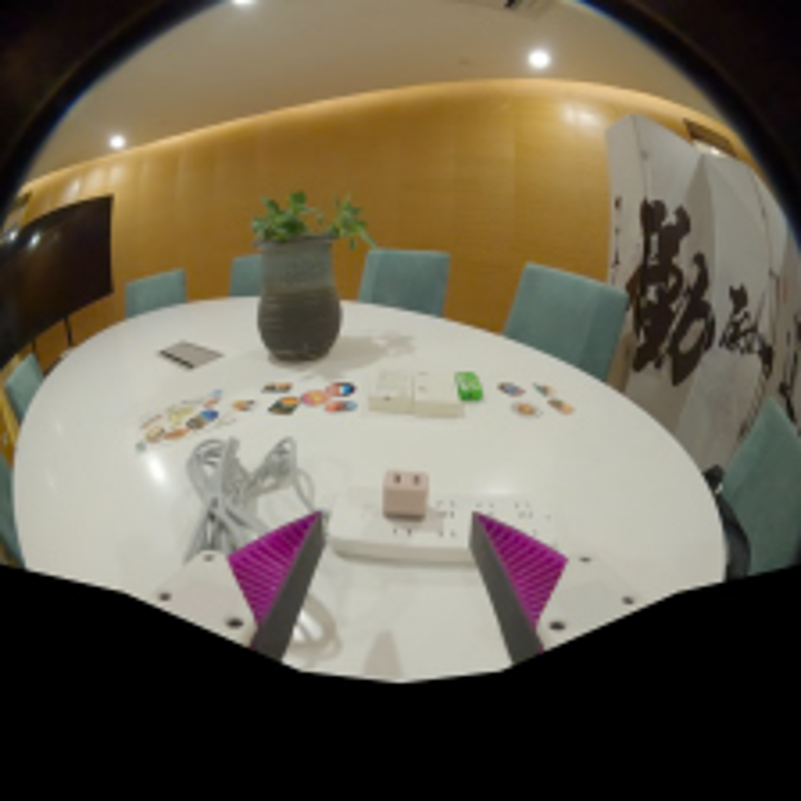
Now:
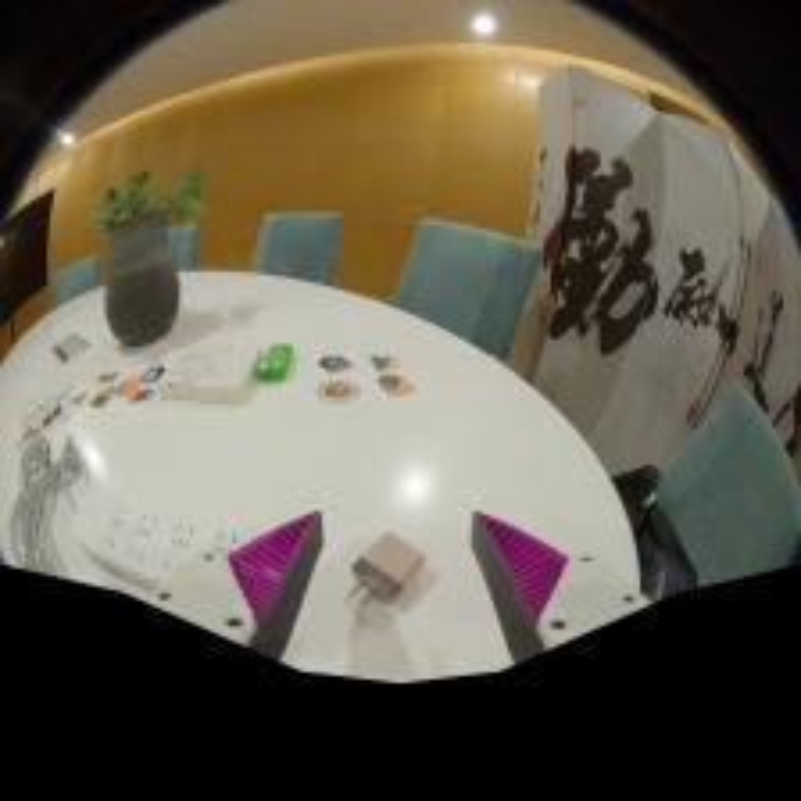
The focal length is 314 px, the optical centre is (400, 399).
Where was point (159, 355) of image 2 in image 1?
[335, 372]
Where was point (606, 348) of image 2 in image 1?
[676, 379]
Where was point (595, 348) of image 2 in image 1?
[668, 379]
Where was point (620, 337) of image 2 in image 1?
[687, 369]
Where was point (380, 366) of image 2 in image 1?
[544, 392]
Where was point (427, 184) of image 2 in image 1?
[507, 223]
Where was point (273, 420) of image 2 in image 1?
[492, 430]
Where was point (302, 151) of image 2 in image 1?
[383, 186]
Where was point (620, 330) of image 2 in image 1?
[687, 362]
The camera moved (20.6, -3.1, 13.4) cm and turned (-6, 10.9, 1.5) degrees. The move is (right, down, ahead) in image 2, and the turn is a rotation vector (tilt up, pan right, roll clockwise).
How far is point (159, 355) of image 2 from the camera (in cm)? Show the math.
Same point in image 1: (335, 372)
Lens distortion: too large to triangulate
Depth by eye ≈ 46.1 cm
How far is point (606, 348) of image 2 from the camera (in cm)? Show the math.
Same point in image 1: (676, 379)
Lens distortion: too large to triangulate
Depth by eye ≈ 103.2 cm
